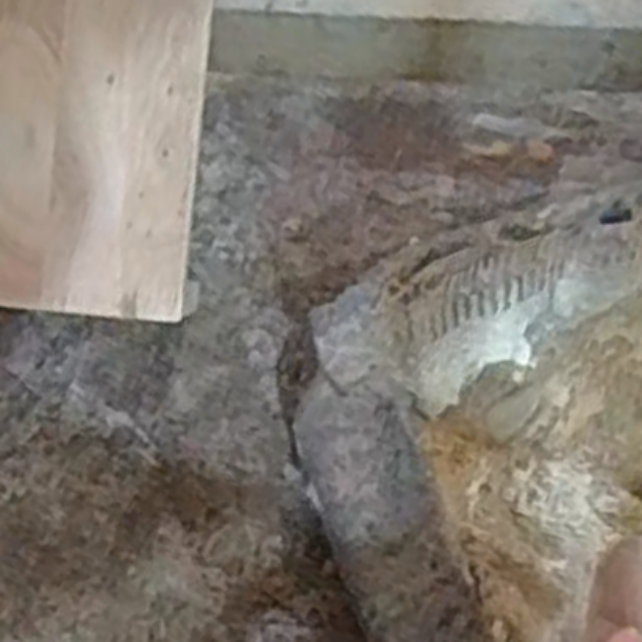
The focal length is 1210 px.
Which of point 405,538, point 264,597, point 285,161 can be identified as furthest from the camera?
point 285,161

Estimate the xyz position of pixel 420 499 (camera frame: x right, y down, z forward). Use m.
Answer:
(0.049, 0.087, 0.592)

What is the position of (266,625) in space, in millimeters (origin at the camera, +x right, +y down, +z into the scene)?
(-31, 173, 677)

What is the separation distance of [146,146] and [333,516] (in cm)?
22.2

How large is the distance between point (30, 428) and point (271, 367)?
0.506 feet

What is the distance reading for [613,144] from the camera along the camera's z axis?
0.846m

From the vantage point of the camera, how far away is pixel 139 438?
731 millimetres

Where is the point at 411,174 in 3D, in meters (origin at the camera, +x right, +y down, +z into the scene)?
(0.061, -0.100, 0.832)

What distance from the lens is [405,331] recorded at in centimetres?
69.3

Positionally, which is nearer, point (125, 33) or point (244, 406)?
point (125, 33)

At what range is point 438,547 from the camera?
0.578 m

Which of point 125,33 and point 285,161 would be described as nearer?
point 125,33

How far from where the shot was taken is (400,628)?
59.2 cm

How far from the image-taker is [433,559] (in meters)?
0.579

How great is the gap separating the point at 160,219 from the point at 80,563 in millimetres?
206

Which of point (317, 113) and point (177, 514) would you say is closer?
point (177, 514)

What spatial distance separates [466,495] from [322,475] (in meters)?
0.101

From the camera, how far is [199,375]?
0.756 metres

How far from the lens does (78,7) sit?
0.646 meters

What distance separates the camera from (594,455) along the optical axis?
720mm

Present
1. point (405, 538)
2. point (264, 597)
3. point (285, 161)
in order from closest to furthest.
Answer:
point (405, 538) → point (264, 597) → point (285, 161)

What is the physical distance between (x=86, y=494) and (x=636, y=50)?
401 mm

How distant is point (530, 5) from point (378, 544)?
0.986ft
